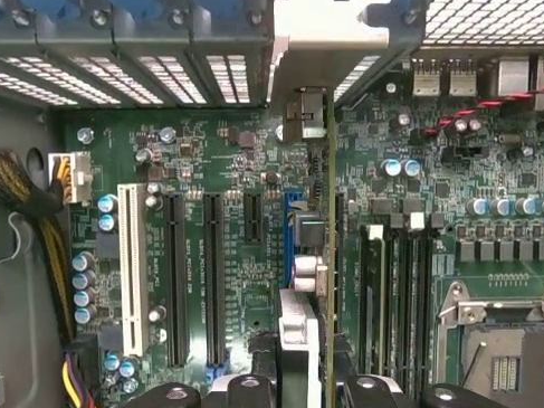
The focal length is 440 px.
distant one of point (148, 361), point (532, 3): Point (148, 361).
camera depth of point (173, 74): 0.15m.
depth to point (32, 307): 0.20m.
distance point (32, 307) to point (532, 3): 0.24m.
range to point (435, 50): 0.19m.
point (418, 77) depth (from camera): 0.21m.
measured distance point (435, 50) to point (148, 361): 0.21m.
